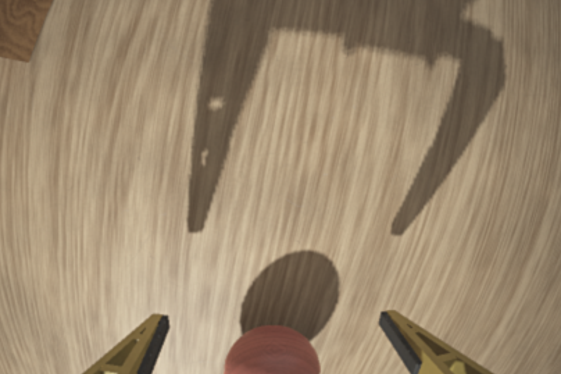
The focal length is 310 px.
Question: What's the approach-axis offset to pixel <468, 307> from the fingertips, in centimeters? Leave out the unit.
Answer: 2.8

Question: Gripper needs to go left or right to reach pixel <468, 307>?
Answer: right

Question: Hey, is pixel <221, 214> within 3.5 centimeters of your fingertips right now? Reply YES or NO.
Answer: NO.

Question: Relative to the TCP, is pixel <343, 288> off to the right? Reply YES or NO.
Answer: YES.

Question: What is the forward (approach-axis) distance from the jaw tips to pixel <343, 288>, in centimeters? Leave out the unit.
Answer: 2.8

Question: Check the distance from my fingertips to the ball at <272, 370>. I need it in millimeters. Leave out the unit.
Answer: 19

